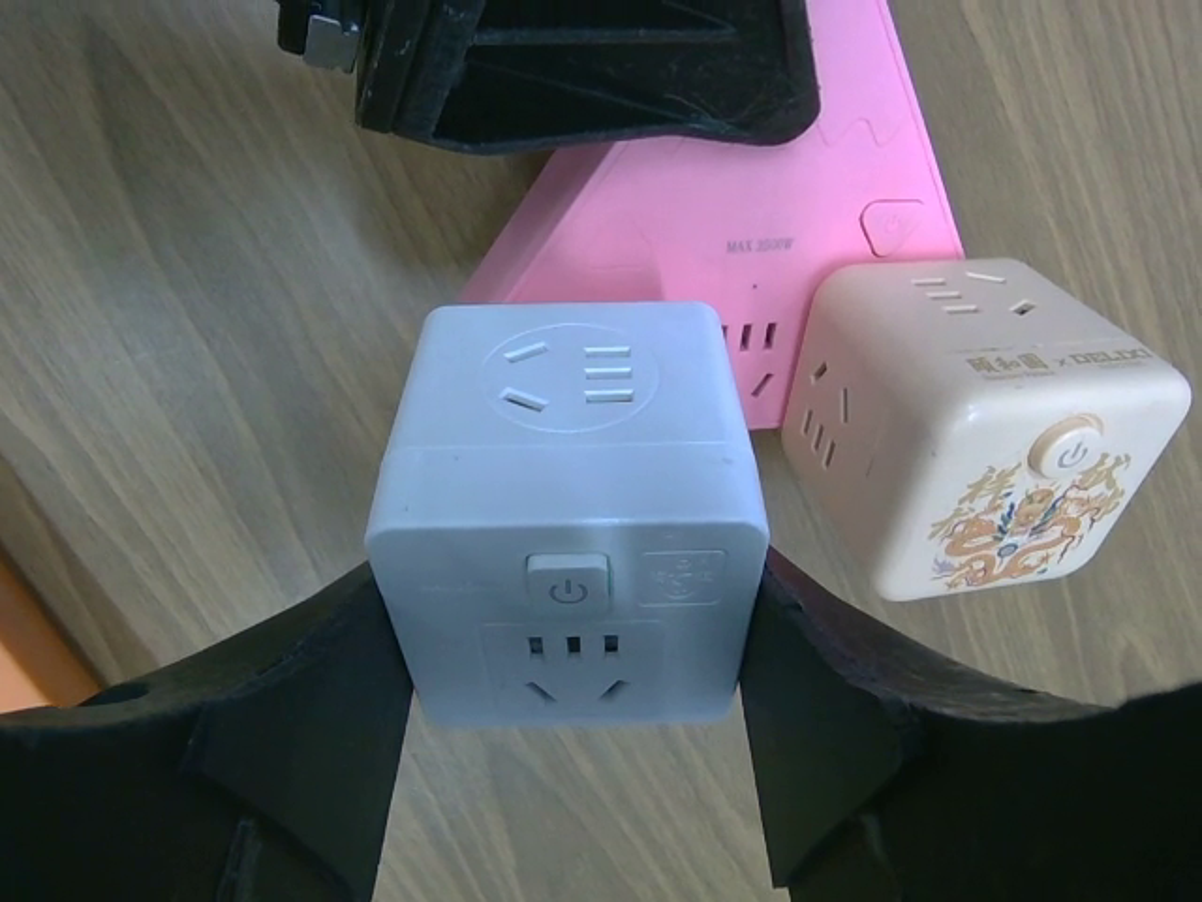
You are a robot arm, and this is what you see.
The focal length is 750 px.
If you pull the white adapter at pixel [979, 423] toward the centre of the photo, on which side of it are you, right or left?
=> left
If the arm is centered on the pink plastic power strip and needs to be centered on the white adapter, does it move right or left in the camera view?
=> right
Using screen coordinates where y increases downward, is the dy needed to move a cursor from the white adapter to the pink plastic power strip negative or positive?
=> negative
